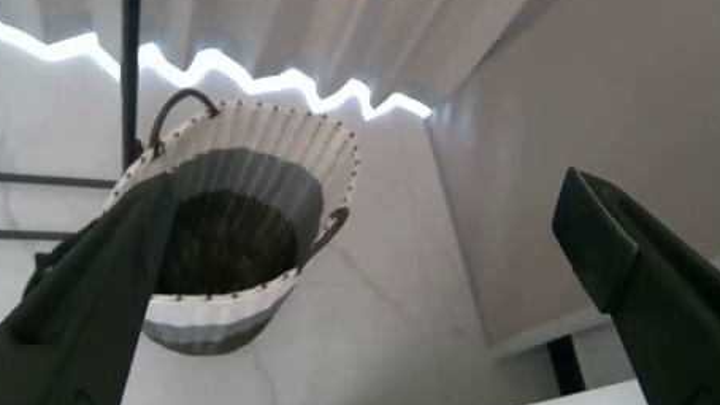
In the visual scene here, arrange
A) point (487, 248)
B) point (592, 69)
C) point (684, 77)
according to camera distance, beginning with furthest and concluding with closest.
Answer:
point (487, 248) > point (592, 69) > point (684, 77)

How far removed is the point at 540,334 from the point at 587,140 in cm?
49.5

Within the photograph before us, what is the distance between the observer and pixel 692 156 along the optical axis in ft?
3.501

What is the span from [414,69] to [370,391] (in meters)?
0.985

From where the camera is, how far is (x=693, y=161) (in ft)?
3.487

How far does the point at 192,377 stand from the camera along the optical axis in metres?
1.103

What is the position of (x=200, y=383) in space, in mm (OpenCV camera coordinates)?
(-350, 396, 1105)

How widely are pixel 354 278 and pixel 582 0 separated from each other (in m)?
0.926

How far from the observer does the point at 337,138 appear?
103.8cm

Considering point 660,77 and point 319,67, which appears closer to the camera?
point 660,77

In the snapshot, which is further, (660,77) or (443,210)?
(443,210)

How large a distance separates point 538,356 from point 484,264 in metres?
0.308

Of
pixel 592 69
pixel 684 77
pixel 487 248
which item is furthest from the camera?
pixel 487 248

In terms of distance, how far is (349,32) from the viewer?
1.461 metres

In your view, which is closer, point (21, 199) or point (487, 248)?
point (21, 199)

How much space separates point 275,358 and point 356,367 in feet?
0.686

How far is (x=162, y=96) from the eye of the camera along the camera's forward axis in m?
1.396

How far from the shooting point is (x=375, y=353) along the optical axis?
1.317m

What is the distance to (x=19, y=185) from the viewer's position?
113.8cm

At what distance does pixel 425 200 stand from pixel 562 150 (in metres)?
0.444

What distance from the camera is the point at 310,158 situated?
109.1 cm

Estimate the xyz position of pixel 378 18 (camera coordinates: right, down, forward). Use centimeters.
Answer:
(4.9, -51.9, 144.6)

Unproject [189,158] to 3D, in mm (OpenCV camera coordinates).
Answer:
(-326, -85, 961)
